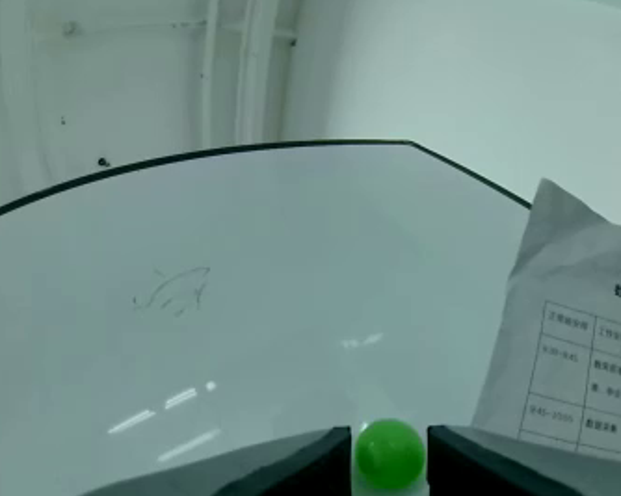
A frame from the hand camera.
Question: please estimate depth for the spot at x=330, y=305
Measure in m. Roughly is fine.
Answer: Around 0.16 metres.

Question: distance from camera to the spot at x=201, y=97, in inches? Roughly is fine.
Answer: Roughly 72 inches from the viewpoint.

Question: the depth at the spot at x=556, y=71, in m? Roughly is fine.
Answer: Depth: 0.59 metres.

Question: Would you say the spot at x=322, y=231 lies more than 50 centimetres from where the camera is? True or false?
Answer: False.

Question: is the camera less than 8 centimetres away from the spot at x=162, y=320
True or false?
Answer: False.

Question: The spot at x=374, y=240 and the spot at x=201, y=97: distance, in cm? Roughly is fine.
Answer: Somewhere around 206 centimetres.

